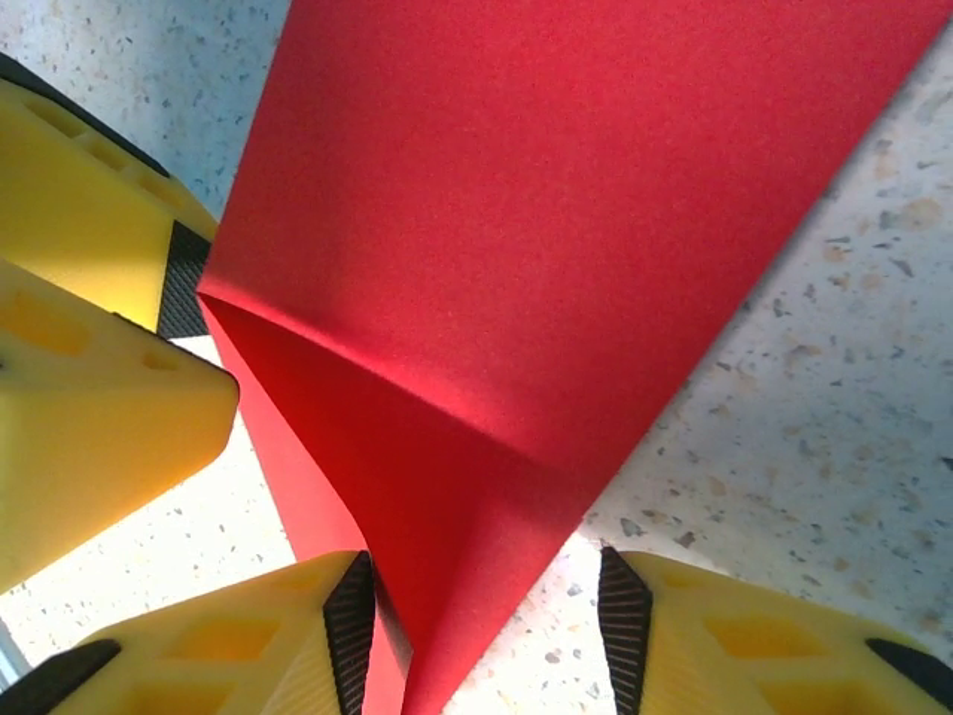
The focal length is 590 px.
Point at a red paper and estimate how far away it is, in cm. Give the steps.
Location: (504, 212)
Endpoints: (274, 61), (692, 367)
Size in the image = sqrt((692 - 274)**2 + (367 - 61)**2) = 518 px
Physical size ~ 10.0 cm
Depth = focal length * physical size / size in the image = 590 * 10.0 / 518 = 11.4 cm
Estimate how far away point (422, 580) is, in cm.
12.4
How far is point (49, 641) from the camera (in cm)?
23.3
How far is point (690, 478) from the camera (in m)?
0.10
